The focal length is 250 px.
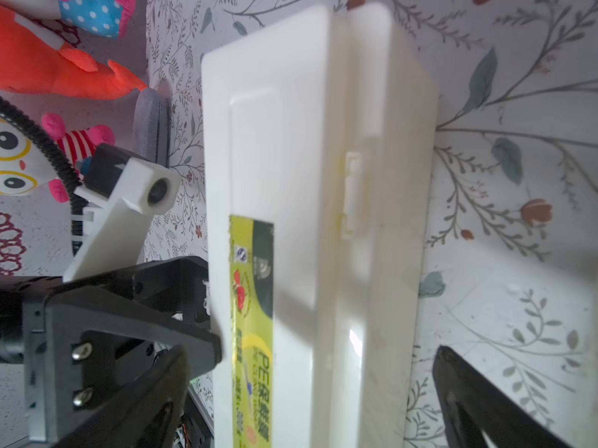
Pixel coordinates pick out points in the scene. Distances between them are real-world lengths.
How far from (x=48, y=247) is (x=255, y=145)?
62.9cm

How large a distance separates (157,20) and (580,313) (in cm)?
57.2

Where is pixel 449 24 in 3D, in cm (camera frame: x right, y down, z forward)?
(8.3, -10.2, 13.1)

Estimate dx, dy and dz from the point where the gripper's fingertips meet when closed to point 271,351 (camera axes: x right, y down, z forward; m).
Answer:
(-0.018, 0.005, 0.019)

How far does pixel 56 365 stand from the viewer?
0.12 meters

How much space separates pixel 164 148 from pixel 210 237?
1.108 ft

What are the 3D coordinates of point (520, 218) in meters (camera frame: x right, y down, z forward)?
(0.109, -0.003, 0.118)

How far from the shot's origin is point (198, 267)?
21.1 centimetres

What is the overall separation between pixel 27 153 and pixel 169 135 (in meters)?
0.19

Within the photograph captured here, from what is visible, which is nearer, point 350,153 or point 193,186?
point 350,153

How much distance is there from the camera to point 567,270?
0.353 feet

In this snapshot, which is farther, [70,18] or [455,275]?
[70,18]

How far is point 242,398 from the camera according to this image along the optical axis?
0.13 m

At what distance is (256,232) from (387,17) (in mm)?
90

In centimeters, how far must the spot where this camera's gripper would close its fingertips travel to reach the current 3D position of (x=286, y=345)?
1.6

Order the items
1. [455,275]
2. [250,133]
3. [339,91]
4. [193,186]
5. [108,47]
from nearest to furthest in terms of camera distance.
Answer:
[339,91]
[250,133]
[455,275]
[193,186]
[108,47]

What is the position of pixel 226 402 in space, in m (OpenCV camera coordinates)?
(-0.040, 0.092, 0.143)

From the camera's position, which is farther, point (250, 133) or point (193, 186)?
point (193, 186)

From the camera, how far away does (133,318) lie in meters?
0.13

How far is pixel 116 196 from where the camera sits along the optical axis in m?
0.16

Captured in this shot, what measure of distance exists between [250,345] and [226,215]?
6.0cm

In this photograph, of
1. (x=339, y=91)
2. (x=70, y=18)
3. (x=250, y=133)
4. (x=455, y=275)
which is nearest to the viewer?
(x=339, y=91)

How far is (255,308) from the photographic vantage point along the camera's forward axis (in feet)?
0.39

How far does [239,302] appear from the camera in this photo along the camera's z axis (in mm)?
126

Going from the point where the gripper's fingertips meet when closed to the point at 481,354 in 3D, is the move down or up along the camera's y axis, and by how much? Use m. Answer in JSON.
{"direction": "down", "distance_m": 0.018}

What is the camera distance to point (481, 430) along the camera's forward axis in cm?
7.3

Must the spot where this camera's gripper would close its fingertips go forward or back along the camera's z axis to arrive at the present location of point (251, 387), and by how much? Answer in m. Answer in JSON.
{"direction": "forward", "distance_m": 0.031}
